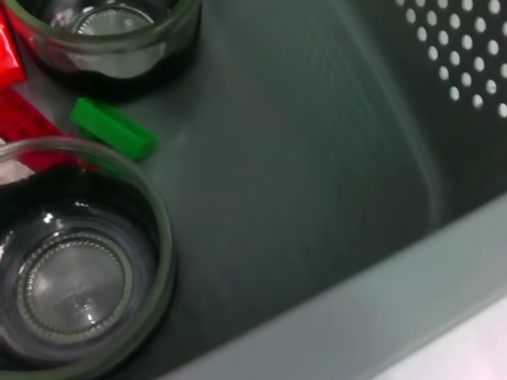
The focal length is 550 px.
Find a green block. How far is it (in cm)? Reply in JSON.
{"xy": [114, 129], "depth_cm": 21.9}
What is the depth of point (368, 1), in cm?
26.4
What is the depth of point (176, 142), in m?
0.24
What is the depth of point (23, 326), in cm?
19.2
